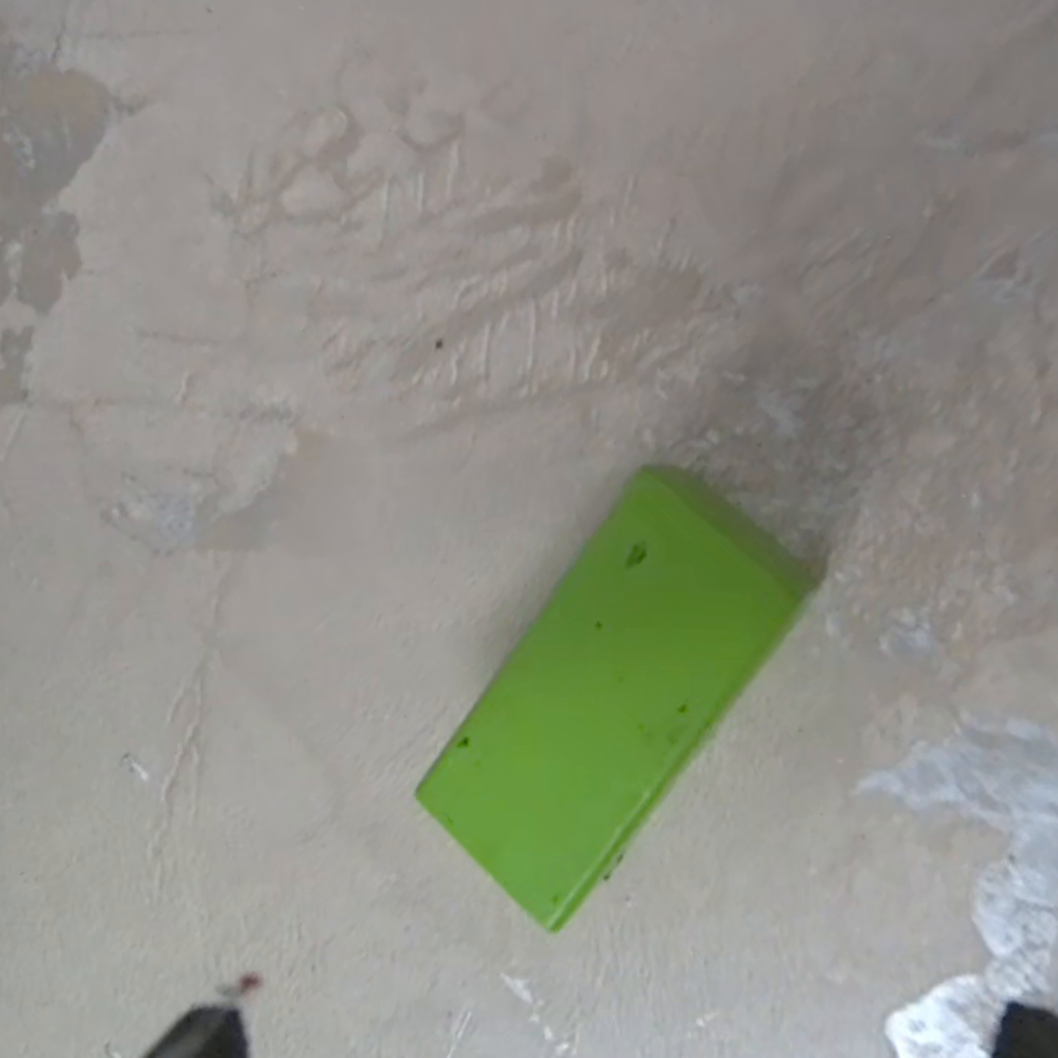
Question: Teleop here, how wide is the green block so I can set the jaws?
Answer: 3.0 cm

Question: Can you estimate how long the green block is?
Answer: 6.4 cm

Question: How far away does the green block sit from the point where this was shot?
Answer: 16.2 cm

